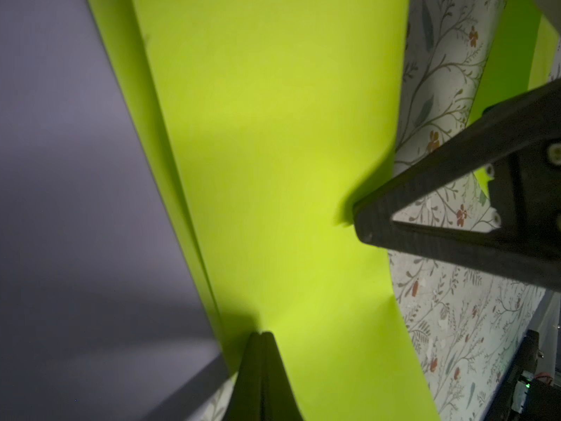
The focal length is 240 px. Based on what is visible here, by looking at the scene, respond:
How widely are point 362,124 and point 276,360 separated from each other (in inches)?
3.74

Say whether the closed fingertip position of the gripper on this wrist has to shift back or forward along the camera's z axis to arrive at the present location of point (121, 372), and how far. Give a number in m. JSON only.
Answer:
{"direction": "back", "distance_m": 0.027}

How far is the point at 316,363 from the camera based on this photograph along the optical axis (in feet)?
0.380

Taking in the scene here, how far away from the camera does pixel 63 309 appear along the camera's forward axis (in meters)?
0.058

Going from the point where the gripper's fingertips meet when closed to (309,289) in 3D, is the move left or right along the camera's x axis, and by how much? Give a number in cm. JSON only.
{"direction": "right", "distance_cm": 2.1}

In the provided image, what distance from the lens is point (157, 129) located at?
6.0 cm

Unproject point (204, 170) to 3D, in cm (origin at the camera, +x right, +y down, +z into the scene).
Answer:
(-2.3, -1.1, 6.9)

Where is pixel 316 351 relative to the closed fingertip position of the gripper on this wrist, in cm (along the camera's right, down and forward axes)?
(2.6, 1.3, 2.0)

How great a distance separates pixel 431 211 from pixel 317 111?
132 millimetres

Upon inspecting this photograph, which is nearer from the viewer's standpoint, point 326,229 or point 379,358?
point 326,229

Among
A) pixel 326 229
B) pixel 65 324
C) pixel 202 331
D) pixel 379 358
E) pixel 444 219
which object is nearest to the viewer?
pixel 65 324

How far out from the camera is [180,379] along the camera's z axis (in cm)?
8.0

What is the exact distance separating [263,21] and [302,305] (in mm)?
99

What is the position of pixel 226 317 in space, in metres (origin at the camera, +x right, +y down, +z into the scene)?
(-0.020, 0.037, 0.087)

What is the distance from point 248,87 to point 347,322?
11.4 cm

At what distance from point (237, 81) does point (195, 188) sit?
32mm

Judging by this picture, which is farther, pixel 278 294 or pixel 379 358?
pixel 379 358

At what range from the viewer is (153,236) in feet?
0.225

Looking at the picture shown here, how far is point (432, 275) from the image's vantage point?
0.613ft

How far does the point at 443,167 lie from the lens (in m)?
0.082

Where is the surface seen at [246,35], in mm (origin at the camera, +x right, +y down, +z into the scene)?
(-10, -46, 65)

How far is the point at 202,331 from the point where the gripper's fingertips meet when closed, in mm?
25

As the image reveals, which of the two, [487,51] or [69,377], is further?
[487,51]

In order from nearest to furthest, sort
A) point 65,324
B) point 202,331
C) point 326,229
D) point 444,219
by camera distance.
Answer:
point 65,324 → point 202,331 → point 326,229 → point 444,219

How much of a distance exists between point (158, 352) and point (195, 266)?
1.14 inches

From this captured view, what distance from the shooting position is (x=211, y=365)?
0.283 feet

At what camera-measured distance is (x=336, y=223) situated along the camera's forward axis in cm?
10.6
